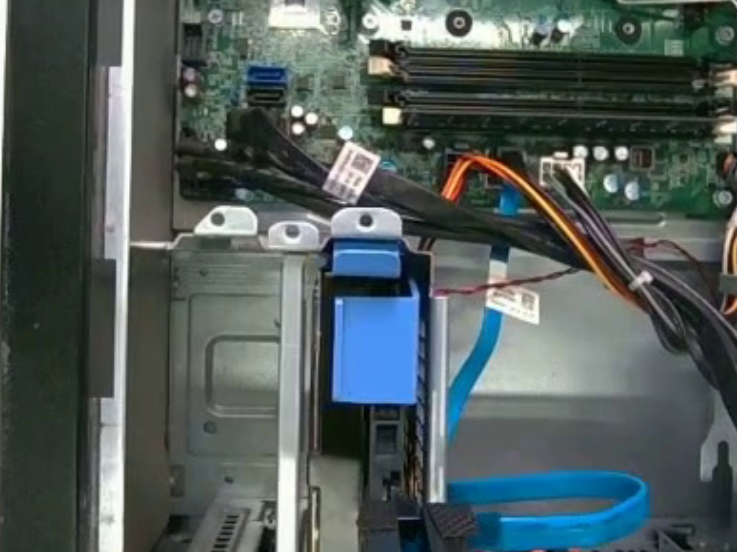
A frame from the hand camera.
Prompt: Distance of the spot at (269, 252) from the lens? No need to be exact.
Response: about 191 mm

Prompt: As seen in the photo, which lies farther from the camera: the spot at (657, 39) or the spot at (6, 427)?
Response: the spot at (657, 39)

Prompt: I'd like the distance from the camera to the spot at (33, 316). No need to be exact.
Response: about 168 mm

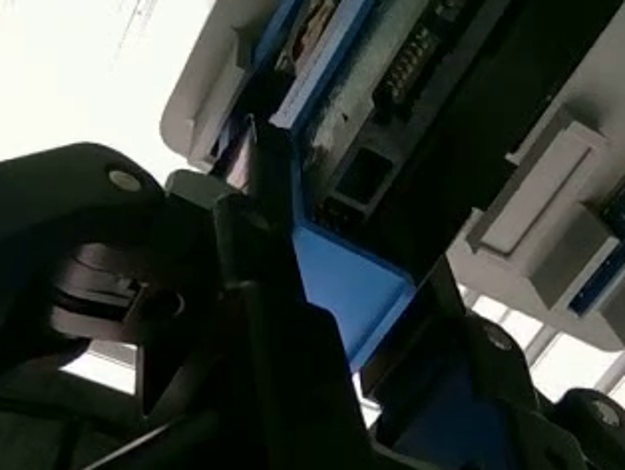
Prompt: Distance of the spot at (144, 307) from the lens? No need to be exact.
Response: about 111 mm

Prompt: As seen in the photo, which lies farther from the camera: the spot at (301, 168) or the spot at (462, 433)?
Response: the spot at (301, 168)

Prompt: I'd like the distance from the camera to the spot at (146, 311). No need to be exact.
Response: about 112 mm

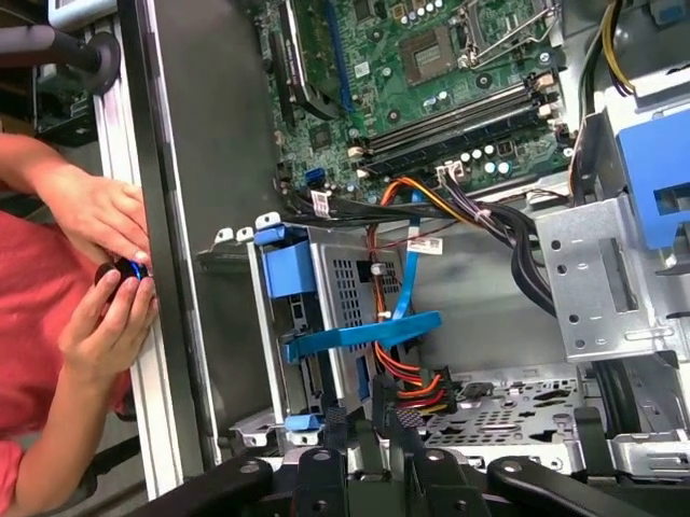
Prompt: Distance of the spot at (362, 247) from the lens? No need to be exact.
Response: about 307 mm

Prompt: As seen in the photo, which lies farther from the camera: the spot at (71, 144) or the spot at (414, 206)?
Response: the spot at (71, 144)

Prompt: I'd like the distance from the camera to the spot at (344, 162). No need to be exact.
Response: about 384 mm

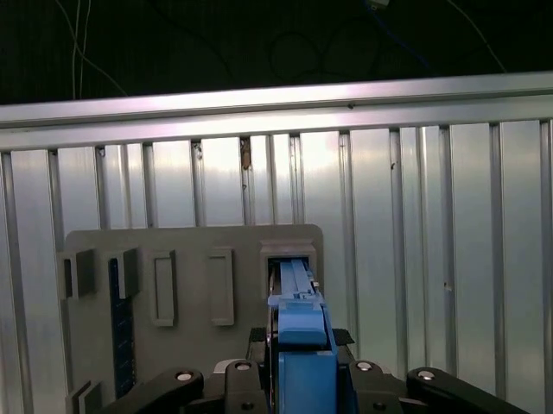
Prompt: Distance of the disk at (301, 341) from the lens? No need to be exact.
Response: about 128 mm

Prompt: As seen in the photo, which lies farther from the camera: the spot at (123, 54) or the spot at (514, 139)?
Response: the spot at (123, 54)

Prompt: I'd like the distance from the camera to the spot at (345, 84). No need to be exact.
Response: about 263 mm

